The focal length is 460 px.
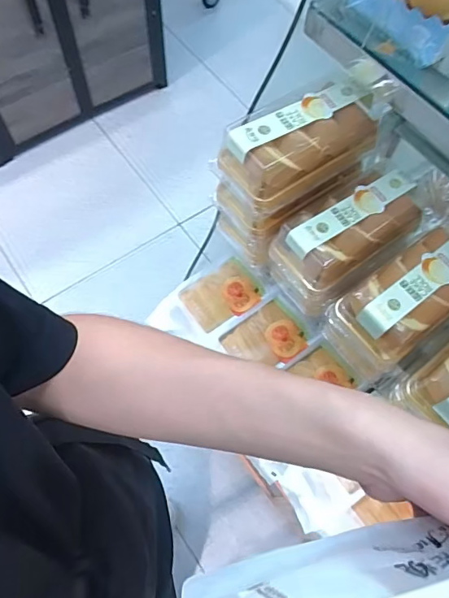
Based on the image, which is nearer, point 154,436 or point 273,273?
point 154,436

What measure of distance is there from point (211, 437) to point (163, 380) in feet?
0.15

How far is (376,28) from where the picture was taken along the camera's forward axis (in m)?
0.45

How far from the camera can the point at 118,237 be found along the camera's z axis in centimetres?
177.0

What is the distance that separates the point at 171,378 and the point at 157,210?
1.66 m

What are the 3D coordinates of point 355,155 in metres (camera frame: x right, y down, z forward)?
(0.173, -0.191, 0.610)

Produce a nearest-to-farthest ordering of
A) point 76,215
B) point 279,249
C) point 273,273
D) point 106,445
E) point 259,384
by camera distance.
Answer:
point 259,384, point 106,445, point 279,249, point 273,273, point 76,215

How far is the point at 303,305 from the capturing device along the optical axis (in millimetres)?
657

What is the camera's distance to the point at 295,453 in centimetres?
27.0

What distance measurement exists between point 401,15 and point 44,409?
468 millimetres

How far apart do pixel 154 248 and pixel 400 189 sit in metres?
1.27

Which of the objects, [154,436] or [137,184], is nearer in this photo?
[154,436]

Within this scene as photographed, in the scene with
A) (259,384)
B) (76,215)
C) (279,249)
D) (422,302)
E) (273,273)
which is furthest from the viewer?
(76,215)

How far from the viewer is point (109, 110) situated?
206.1 centimetres

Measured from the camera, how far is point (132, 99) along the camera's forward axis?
219.0 centimetres

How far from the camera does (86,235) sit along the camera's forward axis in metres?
1.74

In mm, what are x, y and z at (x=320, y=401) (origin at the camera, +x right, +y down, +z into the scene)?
(53, 57, 255)

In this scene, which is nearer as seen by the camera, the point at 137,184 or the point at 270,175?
the point at 270,175

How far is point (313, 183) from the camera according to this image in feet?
1.93

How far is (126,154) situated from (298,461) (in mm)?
1919

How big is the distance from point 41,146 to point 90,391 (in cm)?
190.3

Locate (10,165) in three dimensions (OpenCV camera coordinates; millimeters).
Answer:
(-878, -550, 1886)

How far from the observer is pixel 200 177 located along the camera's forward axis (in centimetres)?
197.2
